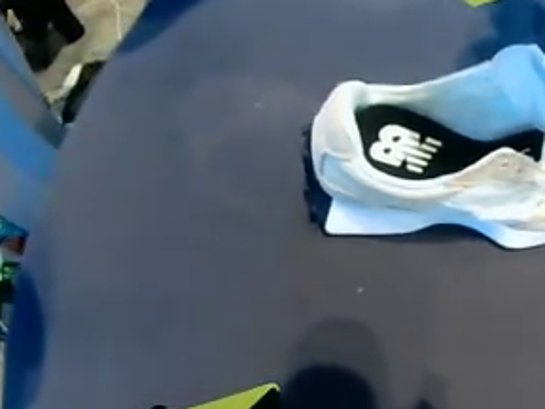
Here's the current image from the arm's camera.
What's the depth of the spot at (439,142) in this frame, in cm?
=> It's roughly 27.6 cm from the lens.
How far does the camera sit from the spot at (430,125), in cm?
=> Roughly 27.5 cm.
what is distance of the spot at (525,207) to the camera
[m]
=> The camera is 0.250 m from the spot at (525,207).
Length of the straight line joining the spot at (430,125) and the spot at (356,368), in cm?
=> 19.3 cm or so.
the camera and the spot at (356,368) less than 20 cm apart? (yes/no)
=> no
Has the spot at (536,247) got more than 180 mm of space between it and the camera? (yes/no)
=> yes
